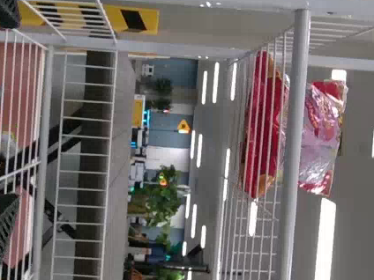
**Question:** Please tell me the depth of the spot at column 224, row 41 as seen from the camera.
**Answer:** 158.8 centimetres.

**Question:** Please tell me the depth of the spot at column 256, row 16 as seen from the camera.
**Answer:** 153.4 centimetres.

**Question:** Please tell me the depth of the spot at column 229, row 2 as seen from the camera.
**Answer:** 26.0 centimetres.

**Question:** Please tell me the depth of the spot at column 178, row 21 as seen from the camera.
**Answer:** 151.1 centimetres.

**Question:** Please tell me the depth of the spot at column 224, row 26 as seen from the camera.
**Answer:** 153.0 centimetres.

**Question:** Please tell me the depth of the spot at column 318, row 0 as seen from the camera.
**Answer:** 26.4 centimetres.

